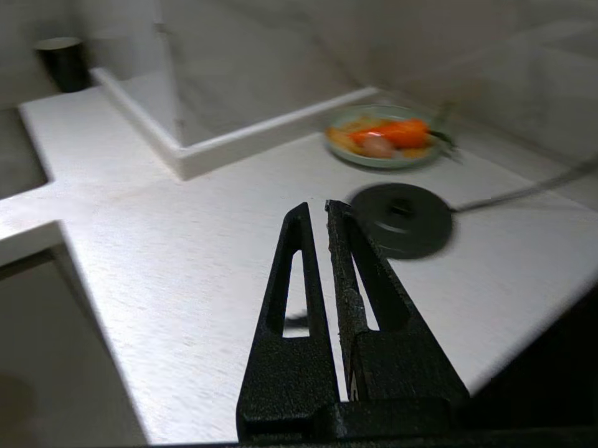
farther-by the surface at (196, 29) vs the surface at (141, 377):
15 cm
the black base disc at (401, 218) depth estimate:
49 cm
camera depth of the surface at (171, 226):
51 cm
extra camera distance the surface at (53, 83) compared to the surface at (157, 315):
46 cm
the surface at (316, 40) distance from lens:
62 cm
